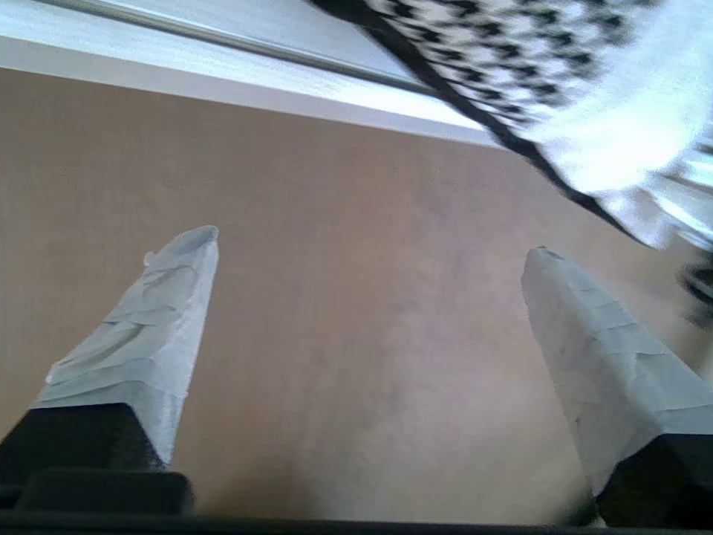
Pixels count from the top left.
Prompt: distance camera the point at 438,356
Use mm.
Response: 723

Prompt: Is the point at 248,455 nearer to the camera than the point at 373,118, or the other way round?
Response: point at 373,118

Prompt: How long would a straight line from the point at 470,406 to the point at 248,455 be? Use mm.
Response: 476

Prompt: Checking: how far is the point at 355,299 from my camera right now? Use mm.
Response: 541

Prompt: I need to know if the point at 470,406 is closer than 1100 mm to the camera. Write 1 for yes and 0 for no.
Response: 1

Prompt: What is the distance between the camera and the point at 86,101? Use mm.
Response: 293

Prompt: The point at 532,374 closer than 2000 mm to the lens? Write 1 for yes and 0 for no.
Response: 1

